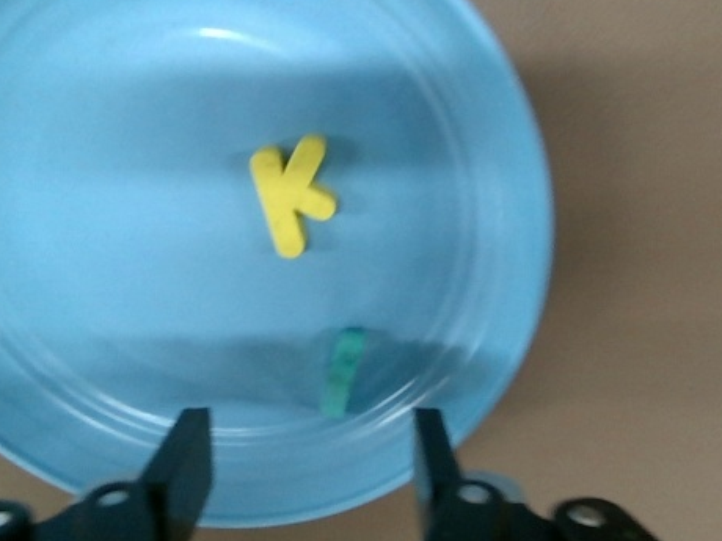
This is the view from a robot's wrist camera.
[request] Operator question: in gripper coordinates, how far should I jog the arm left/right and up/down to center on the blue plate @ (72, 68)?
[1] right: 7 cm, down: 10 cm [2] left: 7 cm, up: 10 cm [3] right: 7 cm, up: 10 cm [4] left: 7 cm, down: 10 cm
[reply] 2
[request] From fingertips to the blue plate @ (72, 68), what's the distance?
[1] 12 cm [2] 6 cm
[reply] 1
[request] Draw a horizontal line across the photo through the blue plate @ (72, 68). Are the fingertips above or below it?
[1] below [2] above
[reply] 1
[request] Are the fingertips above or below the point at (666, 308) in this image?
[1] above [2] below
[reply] 2
